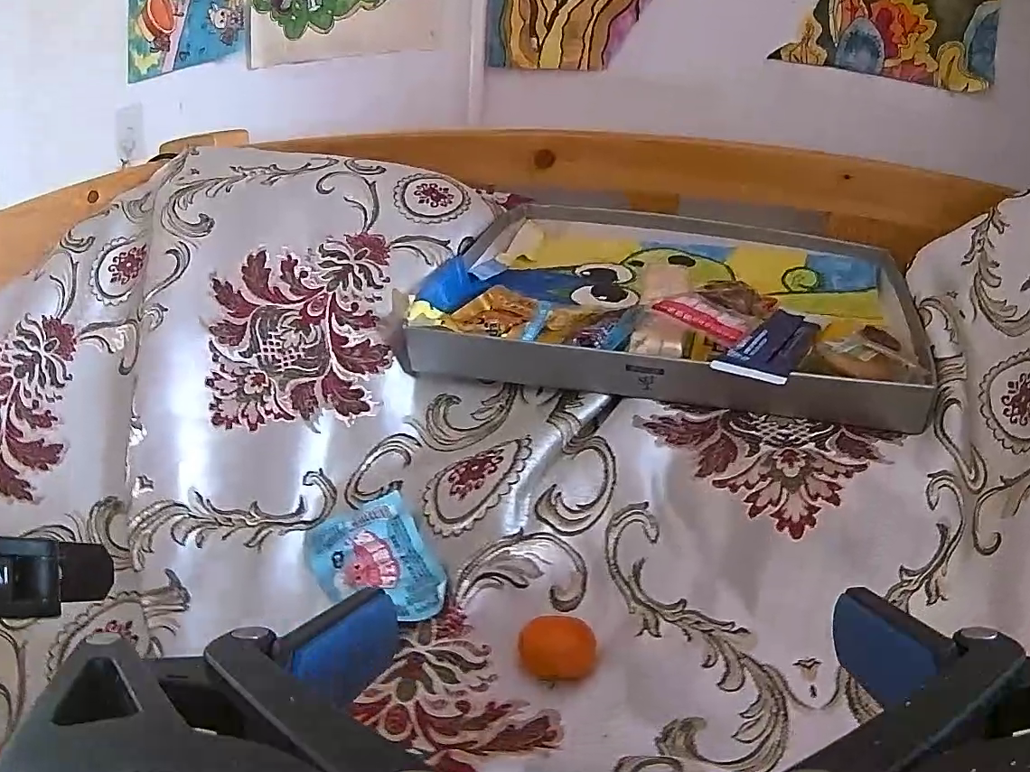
If I drag the orange @ (554, 646) straight toward the blue packet @ (373, 544), which way does it move in the image, right or left?
left

Putting the orange @ (554, 646) into the spot the blue packet @ (373, 544) currently occupies means moving it which way in the image, left or right?
left

If the robot turned its wrist camera as little as possible so that the floral cloth @ (192, 385) just slipped out of view, would it turn right or left?
right

